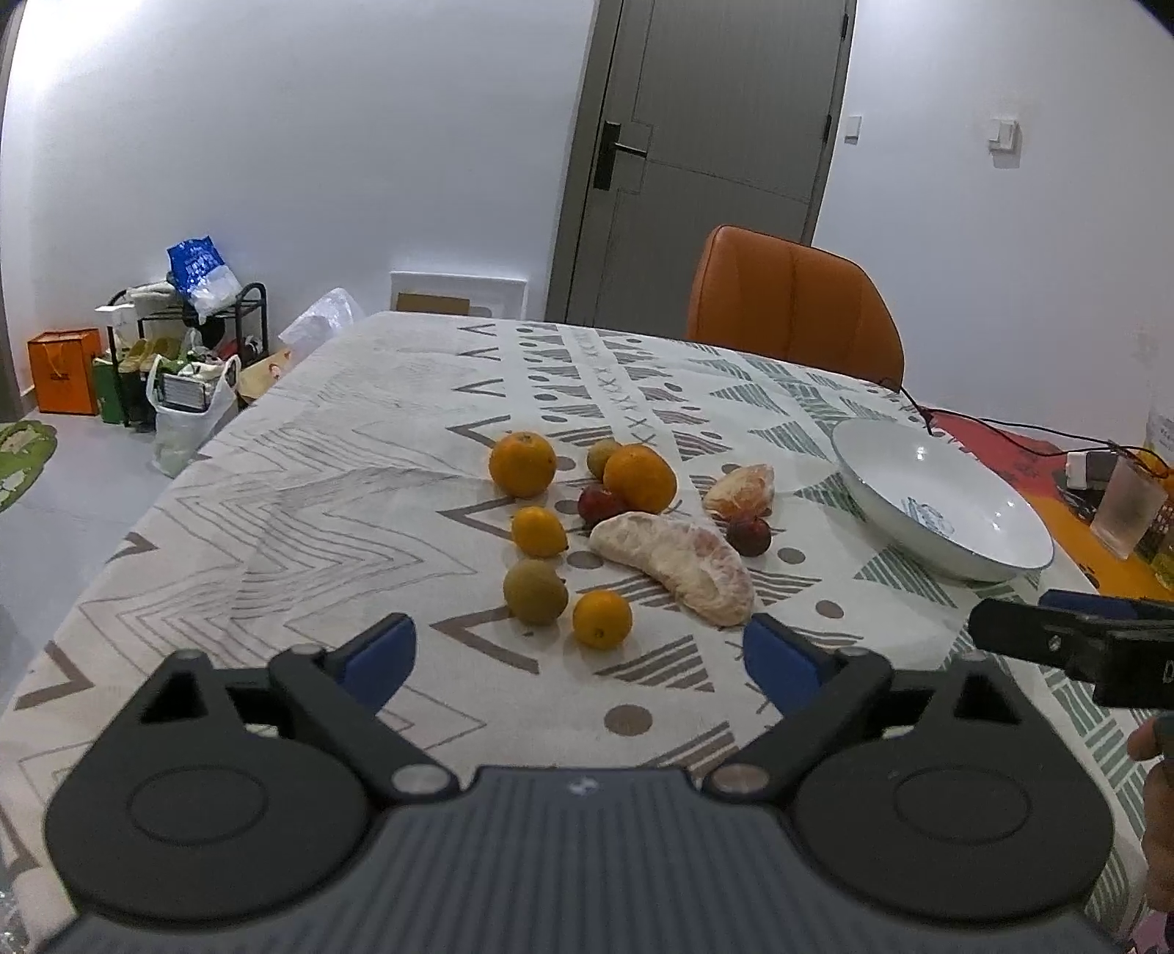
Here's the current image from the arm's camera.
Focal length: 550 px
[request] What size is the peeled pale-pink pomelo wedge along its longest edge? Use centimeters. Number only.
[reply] 8.4
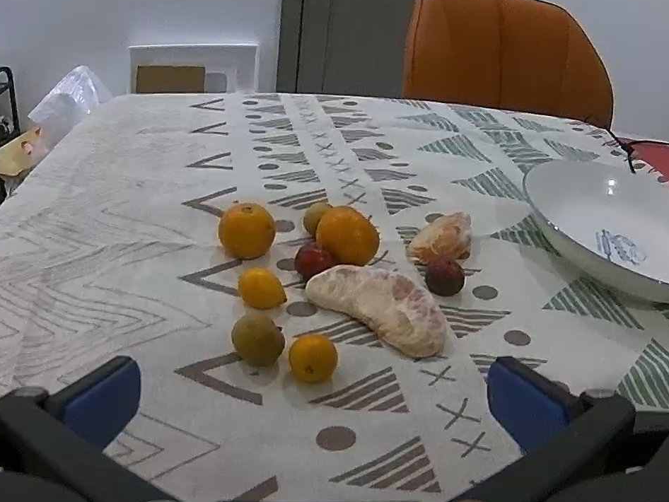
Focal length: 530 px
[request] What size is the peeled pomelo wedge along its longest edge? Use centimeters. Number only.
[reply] 8.5
